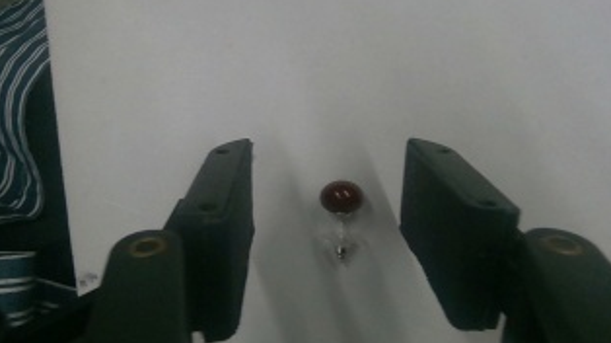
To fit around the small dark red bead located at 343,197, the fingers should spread 1cm.
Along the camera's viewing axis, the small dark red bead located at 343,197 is 11cm out.
